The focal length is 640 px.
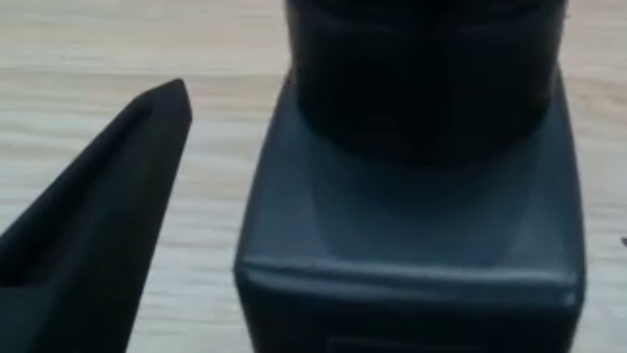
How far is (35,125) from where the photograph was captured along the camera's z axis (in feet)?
0.97

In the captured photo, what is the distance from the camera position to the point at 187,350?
8.20 inches

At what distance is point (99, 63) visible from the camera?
32.6cm

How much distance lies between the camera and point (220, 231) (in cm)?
23.9

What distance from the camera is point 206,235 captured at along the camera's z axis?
0.782ft

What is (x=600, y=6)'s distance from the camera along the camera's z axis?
1.009ft

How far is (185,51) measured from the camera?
322 millimetres

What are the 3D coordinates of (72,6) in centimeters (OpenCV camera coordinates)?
(-13.1, -9.4, 36.8)

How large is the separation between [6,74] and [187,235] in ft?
0.50

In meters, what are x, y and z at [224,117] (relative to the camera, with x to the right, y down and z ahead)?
(-0.037, -0.026, 0.283)

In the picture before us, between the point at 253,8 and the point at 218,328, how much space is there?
0.19 metres

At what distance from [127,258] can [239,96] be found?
198 mm

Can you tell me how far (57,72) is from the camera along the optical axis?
0.33 meters

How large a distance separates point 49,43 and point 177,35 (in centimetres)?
6.7

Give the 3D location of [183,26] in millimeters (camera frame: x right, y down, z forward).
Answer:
(-66, -78, 339)

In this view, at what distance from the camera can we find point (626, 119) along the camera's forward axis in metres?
0.25
